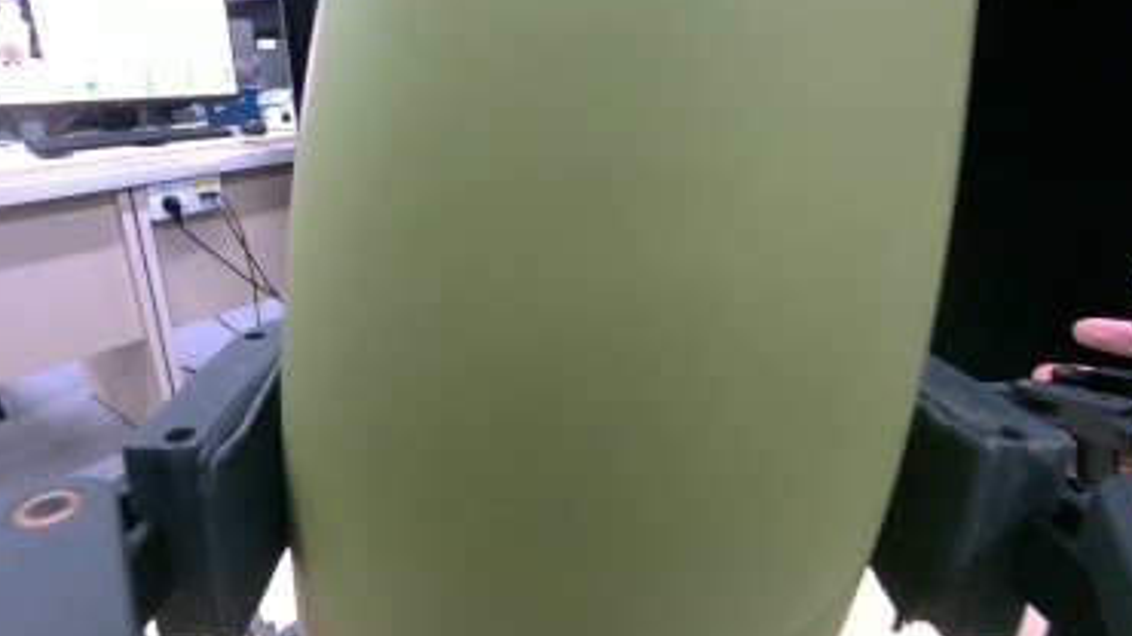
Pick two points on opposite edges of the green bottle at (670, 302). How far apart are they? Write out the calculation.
Actual size: about 6.1 cm
Edges: (289, 302), (934, 302)
Apparent size = 934 - 289 = 645 px
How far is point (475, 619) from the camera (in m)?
0.065
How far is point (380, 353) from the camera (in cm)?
6.0
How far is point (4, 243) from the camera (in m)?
1.281
